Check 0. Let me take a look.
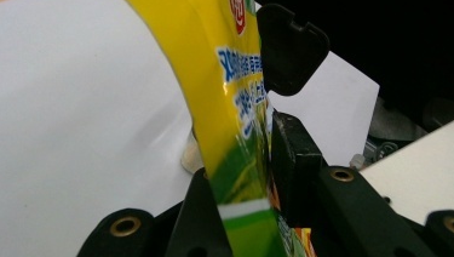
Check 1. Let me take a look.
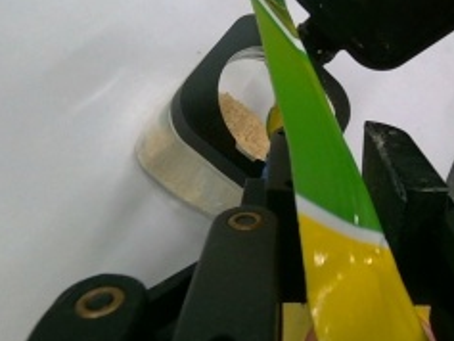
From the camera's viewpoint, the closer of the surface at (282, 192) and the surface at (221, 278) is the surface at (221, 278).
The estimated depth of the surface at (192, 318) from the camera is 2.2 inches.
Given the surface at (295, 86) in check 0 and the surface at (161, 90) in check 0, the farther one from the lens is the surface at (161, 90) in check 0.
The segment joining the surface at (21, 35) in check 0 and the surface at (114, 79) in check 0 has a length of 4.6 inches.
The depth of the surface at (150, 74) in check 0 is 13.6 inches.
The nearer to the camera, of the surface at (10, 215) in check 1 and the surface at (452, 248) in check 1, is the surface at (452, 248) in check 1.
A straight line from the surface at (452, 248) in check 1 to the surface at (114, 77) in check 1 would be 8.5 inches long.
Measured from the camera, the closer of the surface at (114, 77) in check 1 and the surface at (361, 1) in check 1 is the surface at (361, 1) in check 1.
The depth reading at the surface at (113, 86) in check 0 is 12.5 inches.
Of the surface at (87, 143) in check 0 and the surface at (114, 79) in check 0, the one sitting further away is the surface at (114, 79) in check 0.
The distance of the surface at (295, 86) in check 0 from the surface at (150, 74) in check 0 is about 7.5 inches.
